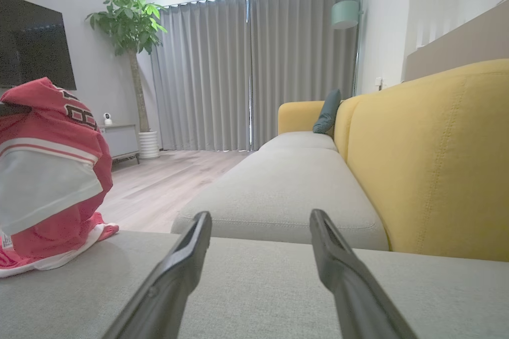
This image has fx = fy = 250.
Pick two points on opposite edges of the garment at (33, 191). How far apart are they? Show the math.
True size: about 26.0 cm
Opposite edges: (23, 84), (42, 270)
Apparent size = sqrt((42 - 23)^2 + (270 - 84)^2) = 187 px
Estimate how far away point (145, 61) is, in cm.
359.5
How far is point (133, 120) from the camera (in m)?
3.44
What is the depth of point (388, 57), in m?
1.80
